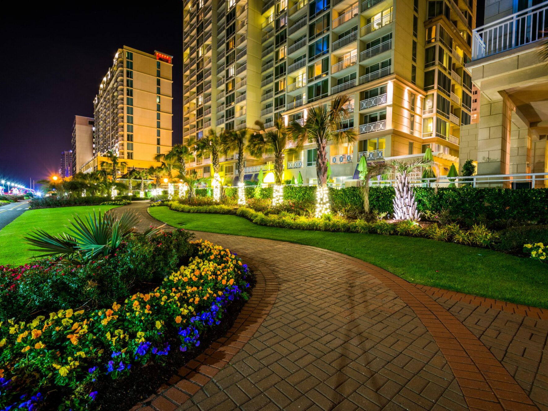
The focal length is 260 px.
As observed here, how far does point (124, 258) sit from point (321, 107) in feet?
42.3

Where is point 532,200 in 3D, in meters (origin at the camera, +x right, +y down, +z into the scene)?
(8.01, -0.15, 8.43)

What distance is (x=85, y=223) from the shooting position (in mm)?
4998

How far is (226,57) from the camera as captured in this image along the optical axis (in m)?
46.5

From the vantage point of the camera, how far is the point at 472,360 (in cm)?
294

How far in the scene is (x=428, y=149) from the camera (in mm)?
13262

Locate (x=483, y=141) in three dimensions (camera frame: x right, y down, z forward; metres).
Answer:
(8.27, -2.54, 10.66)

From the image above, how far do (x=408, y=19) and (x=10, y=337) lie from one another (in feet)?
116

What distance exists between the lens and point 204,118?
51.3m

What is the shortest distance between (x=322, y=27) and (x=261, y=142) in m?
20.2

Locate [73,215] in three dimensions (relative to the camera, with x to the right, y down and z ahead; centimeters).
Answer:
(-384, 20, 485)

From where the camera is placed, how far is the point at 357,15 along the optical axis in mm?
27880

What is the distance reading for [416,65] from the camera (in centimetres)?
2834

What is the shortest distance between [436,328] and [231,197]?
21332 mm

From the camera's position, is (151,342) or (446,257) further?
(446,257)

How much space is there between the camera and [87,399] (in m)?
2.16

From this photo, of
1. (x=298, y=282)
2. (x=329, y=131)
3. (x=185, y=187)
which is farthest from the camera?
(x=185, y=187)

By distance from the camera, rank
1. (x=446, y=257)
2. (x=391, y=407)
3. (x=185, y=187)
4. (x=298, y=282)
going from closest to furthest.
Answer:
1. (x=391, y=407)
2. (x=298, y=282)
3. (x=446, y=257)
4. (x=185, y=187)

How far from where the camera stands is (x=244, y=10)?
41991 millimetres

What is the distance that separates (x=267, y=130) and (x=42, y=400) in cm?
4099

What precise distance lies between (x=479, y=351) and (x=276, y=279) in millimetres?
3326

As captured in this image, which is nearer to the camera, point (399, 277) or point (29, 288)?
point (29, 288)

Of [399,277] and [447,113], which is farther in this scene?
[447,113]
